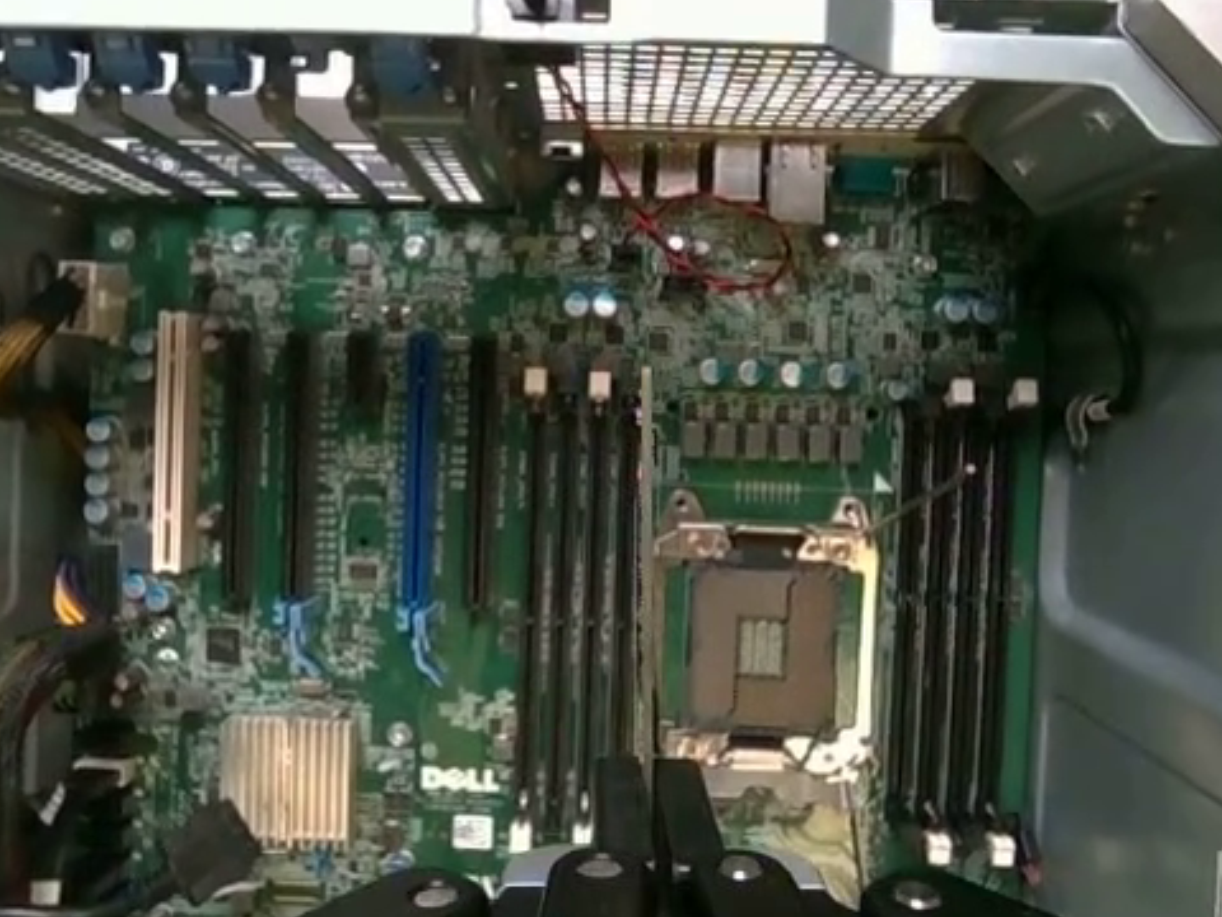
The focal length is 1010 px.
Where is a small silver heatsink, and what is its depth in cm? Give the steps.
Position in the image: (283, 778)
Endpoints: (220, 780), (355, 780)
Apparent size = 355 - 220 = 135 px
True size: about 4.5 cm
Depth = focal length * true size / apparent size = 1010 * 4.5 / 135 = 33.7 cm
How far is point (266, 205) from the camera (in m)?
0.340
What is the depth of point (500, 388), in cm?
33.7
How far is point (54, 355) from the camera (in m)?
0.331
